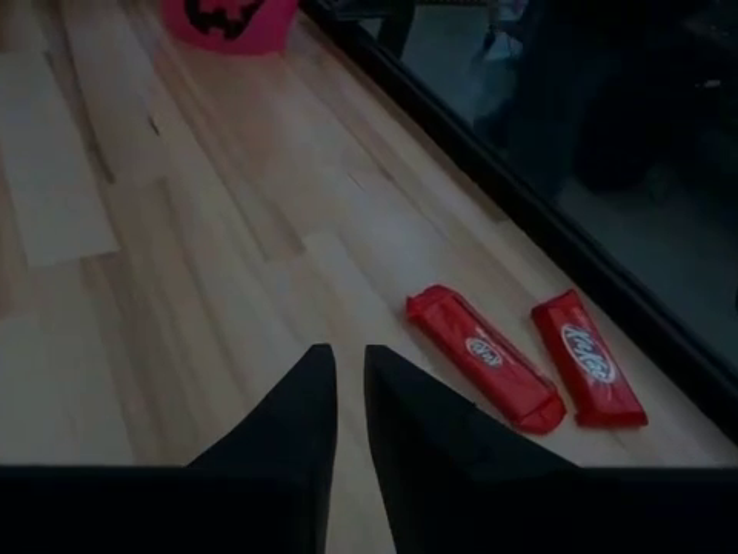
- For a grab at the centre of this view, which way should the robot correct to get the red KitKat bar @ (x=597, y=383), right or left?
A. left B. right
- B
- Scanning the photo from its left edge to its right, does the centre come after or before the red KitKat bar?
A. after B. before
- B
